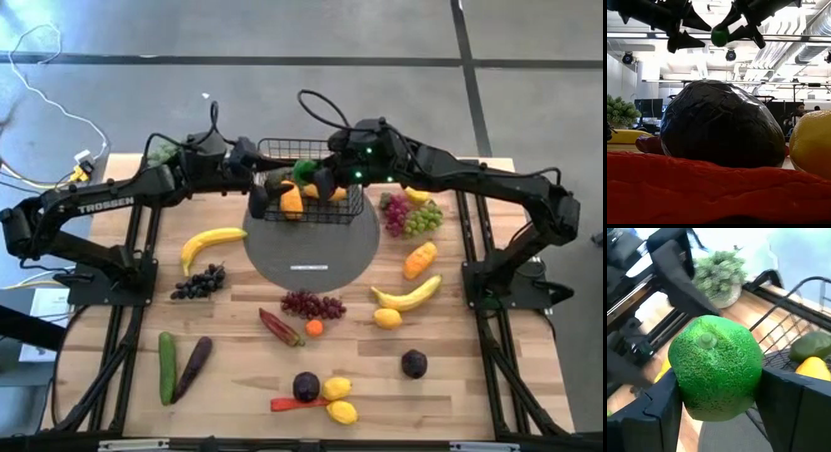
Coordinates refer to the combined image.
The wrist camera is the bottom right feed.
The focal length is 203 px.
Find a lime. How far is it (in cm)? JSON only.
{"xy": [716, 362], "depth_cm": 8.2}
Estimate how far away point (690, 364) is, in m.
0.085
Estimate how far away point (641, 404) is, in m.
0.064
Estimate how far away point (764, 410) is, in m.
0.084
